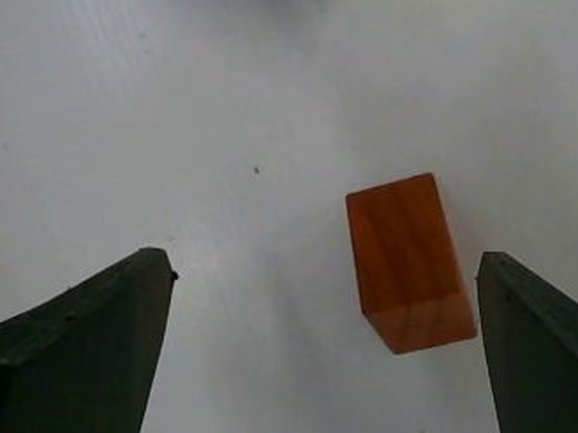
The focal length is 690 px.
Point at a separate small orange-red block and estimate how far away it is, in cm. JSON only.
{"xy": [409, 261], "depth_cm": 20.6}
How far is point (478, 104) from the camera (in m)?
0.21
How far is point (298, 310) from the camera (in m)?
0.24
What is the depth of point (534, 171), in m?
0.21
